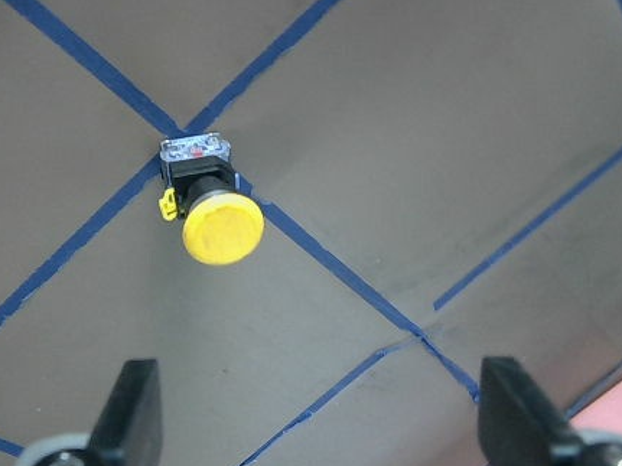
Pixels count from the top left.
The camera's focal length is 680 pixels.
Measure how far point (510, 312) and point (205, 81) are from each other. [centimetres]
32
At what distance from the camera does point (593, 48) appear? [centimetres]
42
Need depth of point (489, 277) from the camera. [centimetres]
51
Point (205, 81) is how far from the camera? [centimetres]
34
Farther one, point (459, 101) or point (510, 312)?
point (510, 312)
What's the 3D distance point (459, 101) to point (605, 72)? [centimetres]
10
